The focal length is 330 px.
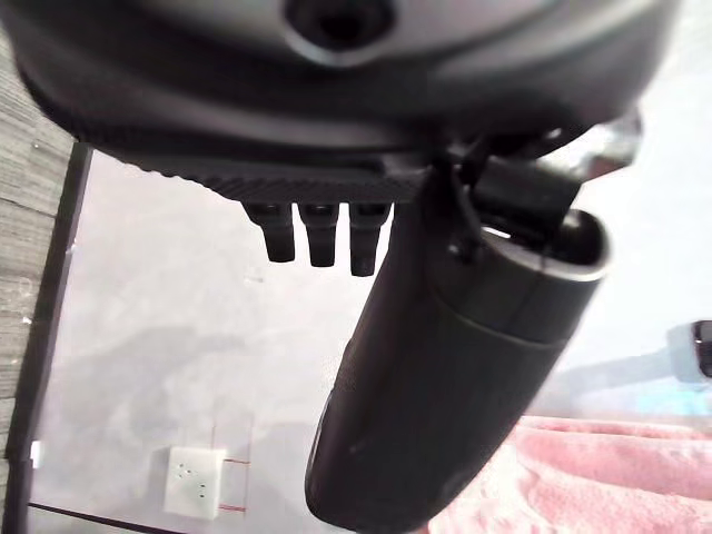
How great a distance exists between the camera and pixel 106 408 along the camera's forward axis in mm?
562

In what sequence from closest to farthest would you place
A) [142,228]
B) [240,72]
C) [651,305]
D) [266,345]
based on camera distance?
[240,72]
[651,305]
[266,345]
[142,228]

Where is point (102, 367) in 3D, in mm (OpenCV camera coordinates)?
(-445, 151, 581)

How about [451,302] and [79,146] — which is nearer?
[451,302]

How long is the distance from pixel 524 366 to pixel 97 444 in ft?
2.395

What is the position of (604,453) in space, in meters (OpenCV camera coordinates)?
(0.223, 0.155, 0.300)

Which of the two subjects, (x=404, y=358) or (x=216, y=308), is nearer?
(x=404, y=358)

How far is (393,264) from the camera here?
0.063 metres

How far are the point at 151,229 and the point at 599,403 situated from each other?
2.340 ft

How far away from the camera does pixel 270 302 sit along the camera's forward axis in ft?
1.648

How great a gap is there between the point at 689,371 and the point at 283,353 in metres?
0.469

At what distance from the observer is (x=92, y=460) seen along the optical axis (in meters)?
0.552

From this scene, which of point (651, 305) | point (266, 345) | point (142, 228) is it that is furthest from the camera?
point (142, 228)

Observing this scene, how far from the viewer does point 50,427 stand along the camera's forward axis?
590 millimetres

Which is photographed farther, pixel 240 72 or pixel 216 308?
pixel 216 308

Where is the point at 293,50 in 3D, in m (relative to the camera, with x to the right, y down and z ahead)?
(-0.008, -0.029, 0.041)

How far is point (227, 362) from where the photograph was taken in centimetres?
50.7

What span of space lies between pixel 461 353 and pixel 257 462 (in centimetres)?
50.1

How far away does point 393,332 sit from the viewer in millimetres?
62

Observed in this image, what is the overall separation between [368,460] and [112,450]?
0.661 meters

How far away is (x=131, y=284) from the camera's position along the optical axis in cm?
59.4

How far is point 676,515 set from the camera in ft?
0.883

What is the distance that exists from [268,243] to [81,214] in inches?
28.57
